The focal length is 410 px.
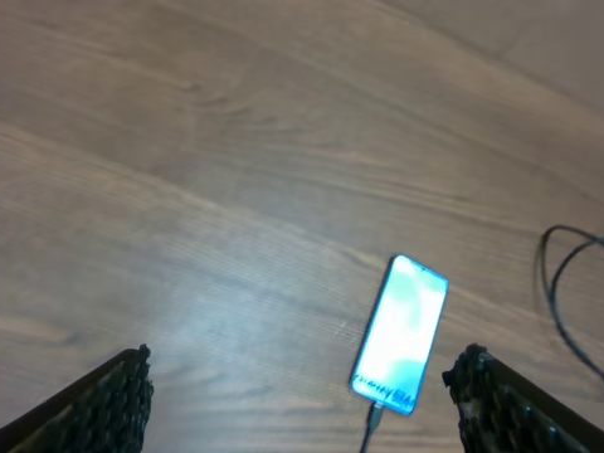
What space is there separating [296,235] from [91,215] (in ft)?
0.669

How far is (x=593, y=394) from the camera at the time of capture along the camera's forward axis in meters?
0.519

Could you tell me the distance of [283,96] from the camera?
48.7 cm

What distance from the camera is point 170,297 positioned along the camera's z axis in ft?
1.257

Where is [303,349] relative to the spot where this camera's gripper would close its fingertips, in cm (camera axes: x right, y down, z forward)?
(0.6, 9.0, 31.8)

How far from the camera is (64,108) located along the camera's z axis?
39.8cm

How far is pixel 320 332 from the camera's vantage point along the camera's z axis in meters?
0.423

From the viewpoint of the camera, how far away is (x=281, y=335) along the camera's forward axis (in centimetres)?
40.8

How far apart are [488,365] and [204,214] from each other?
364 mm

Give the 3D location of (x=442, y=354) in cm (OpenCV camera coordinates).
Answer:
(15.7, 14.4, 46.3)

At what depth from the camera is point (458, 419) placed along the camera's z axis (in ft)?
1.472

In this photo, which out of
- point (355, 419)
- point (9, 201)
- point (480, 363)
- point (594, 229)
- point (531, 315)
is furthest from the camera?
point (594, 229)

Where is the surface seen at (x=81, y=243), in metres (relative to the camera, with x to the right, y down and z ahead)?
(-0.204, 0.016, 0.370)

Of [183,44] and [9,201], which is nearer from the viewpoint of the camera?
[9,201]

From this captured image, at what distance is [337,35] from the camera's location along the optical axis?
0.542 meters

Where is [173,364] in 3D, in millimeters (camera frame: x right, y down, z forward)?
(-118, 126, 369)

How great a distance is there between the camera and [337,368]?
0.419 metres

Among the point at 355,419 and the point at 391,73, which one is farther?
the point at 391,73

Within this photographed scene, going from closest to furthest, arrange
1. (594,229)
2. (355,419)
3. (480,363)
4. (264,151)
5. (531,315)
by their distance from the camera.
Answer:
(480,363) → (355,419) → (264,151) → (531,315) → (594,229)

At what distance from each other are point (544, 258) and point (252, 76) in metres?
0.447

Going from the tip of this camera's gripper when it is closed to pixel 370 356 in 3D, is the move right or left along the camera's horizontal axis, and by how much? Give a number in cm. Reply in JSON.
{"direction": "right", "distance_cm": 7.5}

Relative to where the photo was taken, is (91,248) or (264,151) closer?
(91,248)

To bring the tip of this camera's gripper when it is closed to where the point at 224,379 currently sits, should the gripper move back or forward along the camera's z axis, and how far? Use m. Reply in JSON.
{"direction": "forward", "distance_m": 0.285}

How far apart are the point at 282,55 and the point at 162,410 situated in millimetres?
413

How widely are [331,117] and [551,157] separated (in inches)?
13.93

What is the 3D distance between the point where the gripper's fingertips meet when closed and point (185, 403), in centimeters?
31.3

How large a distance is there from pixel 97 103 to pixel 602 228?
69.0cm
